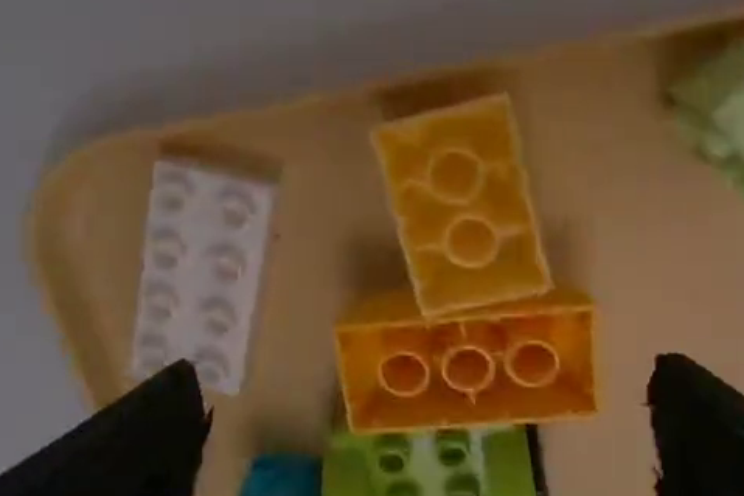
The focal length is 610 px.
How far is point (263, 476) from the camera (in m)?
0.178
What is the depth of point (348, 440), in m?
0.170
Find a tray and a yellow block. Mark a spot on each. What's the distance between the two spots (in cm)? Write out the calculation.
Tray: at (623, 229), depth ≈ 16.6 cm
Yellow block: at (463, 210), depth ≈ 14.1 cm
Difference across the image ≈ 4.6 cm
Depth difference = 16.6 − 14.1 = 2.5 cm
Distance = √(difference across the image² + depth difference²) = √(4.6² + 2.5²) = 5.2 cm
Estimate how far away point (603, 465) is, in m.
0.185
